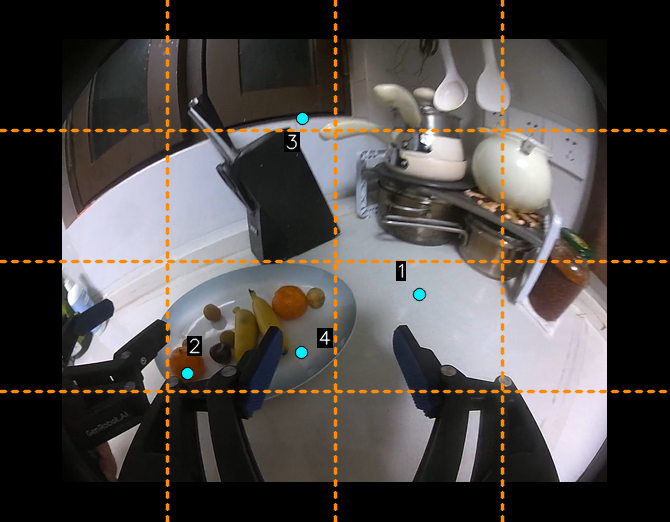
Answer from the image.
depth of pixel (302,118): 39.4 centimetres
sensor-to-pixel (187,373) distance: 17.7 centimetres
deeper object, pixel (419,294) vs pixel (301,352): pixel (419,294)
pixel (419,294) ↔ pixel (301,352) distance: 19.3 centimetres
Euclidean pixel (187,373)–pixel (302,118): 53.7 centimetres
